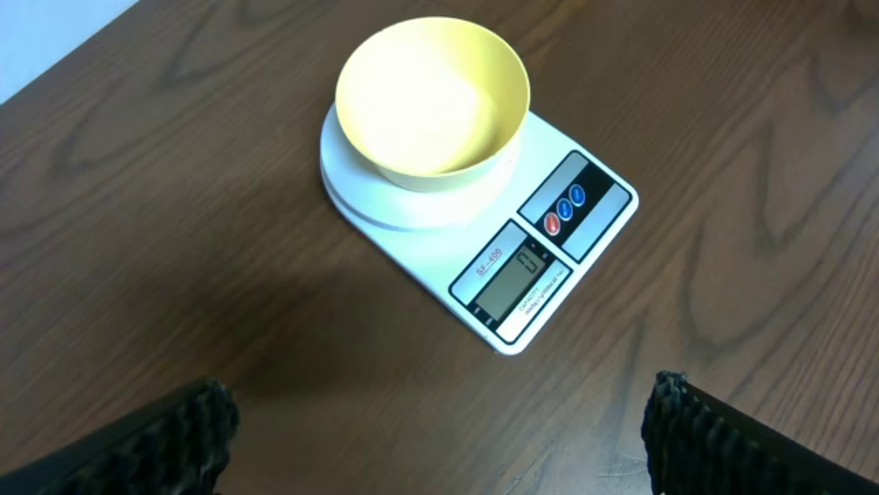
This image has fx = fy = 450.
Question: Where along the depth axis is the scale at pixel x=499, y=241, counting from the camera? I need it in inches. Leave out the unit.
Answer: 11.9

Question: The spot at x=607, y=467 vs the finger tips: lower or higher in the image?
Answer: lower

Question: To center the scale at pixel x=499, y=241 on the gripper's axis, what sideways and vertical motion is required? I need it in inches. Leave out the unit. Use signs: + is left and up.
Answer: [-1.5, -2.2]

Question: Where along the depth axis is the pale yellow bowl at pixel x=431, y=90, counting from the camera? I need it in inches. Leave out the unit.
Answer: 12.4

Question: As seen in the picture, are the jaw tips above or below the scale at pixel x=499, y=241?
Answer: below

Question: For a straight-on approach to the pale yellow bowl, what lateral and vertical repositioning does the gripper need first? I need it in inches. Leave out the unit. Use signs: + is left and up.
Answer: [0.3, 1.3]

